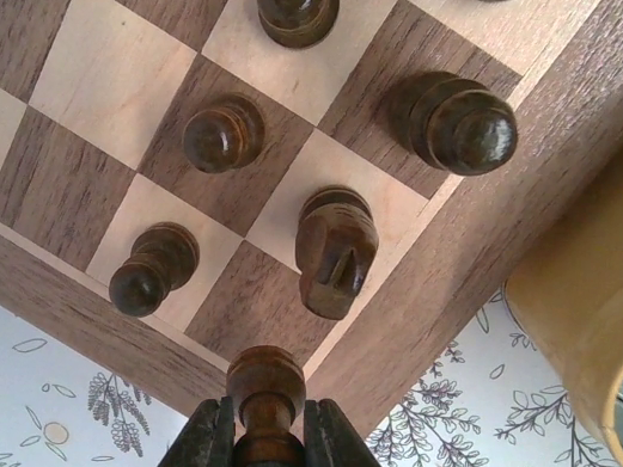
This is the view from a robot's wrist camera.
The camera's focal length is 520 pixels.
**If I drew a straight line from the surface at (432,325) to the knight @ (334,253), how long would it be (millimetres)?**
53 millimetres

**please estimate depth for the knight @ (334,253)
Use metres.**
0.084 metres

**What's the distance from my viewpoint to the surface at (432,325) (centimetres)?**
12.6 centimetres

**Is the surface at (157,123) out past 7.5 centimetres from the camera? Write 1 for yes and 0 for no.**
1

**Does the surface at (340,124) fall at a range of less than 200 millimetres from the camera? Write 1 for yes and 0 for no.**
1

